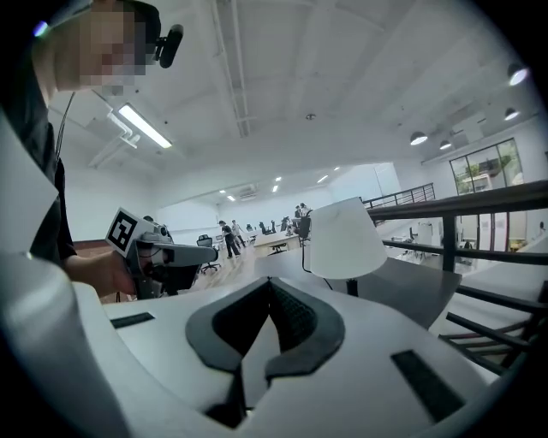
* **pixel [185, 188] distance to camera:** 2.97 m.
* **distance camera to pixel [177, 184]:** 2.93 m.
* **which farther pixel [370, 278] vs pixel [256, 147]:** Pixel [256, 147].
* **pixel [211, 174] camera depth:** 2.99 m.
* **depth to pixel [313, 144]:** 3.05 m.
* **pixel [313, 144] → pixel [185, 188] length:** 3.56 m.
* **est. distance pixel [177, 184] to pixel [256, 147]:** 2.30 m.
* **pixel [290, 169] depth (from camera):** 3.12 m.
